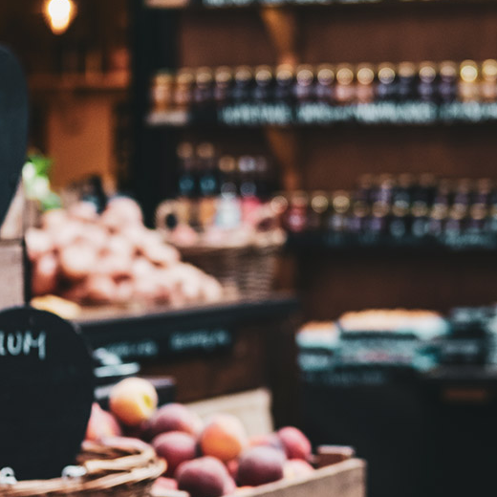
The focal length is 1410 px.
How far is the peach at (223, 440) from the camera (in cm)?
270.7
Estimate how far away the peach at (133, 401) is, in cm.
285.5
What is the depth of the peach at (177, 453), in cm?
265.0
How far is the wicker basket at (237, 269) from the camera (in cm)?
478.1
